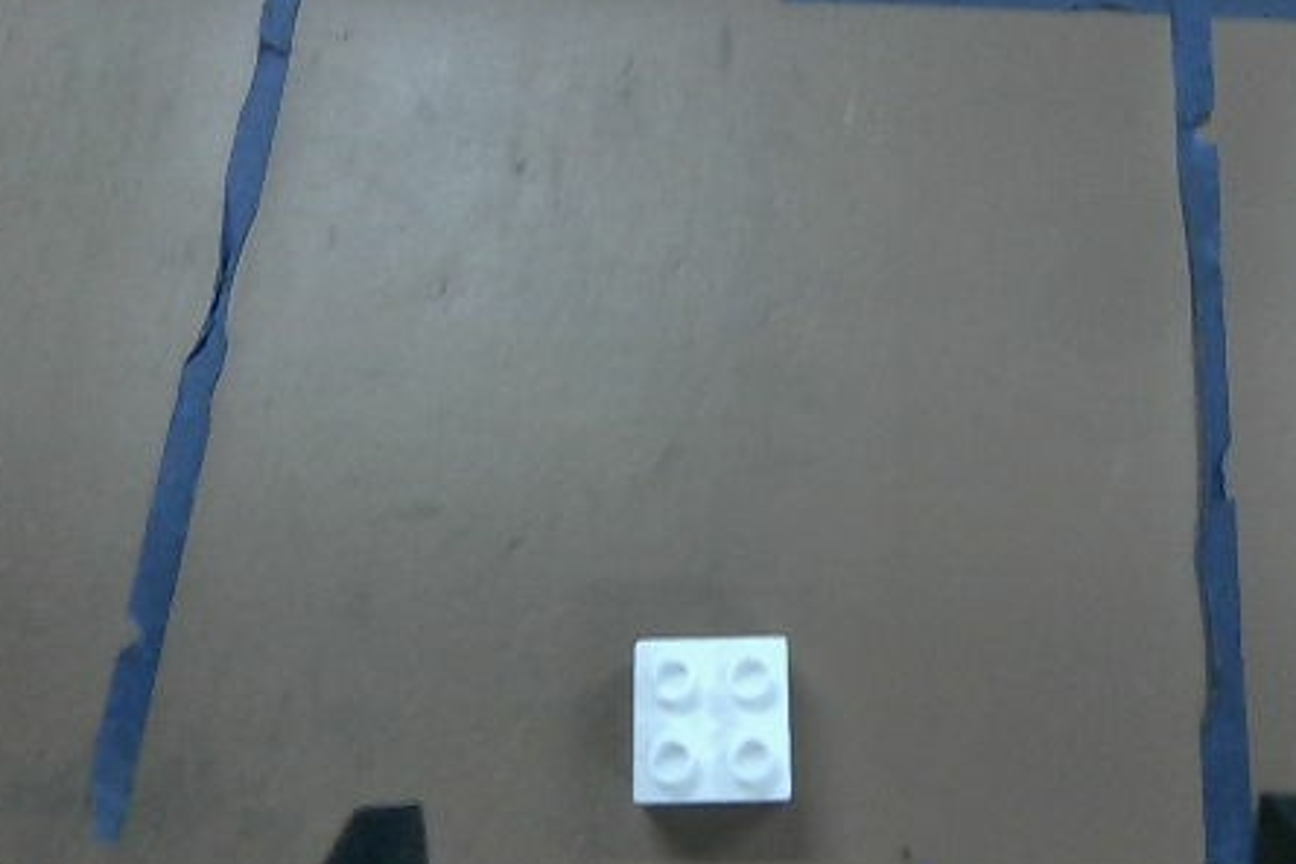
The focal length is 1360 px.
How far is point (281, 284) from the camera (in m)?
0.332
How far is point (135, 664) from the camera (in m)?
0.302
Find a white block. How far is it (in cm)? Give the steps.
Pixel: (710, 693)
Opposite edges: (712, 640), (712, 804)
Apparent span = 804 - 640 = 164 px
Actual span ≈ 3.1 cm
Depth = focal length · actual span / apparent span = 1360 · 3.1 / 164 = 25.7 cm
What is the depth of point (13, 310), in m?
0.332
